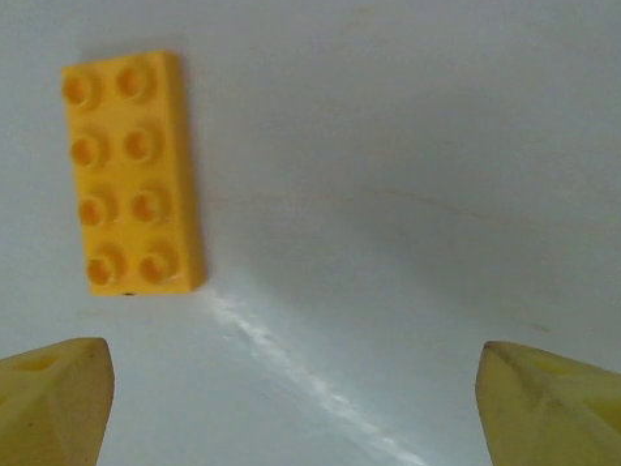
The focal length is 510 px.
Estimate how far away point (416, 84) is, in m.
0.123
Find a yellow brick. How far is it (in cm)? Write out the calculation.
Pixel: (124, 102)
Edges: (119, 57), (148, 293)
Size in pixels = sqrt((148 - 119)**2 + (293 - 57)**2) = 238 px
Real size ~ 6.2 cm
Depth = focal length * real size / size in pixels = 510 * 6.2 / 238 = 13.3 cm
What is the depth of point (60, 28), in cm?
14.8
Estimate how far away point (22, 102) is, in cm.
15.3
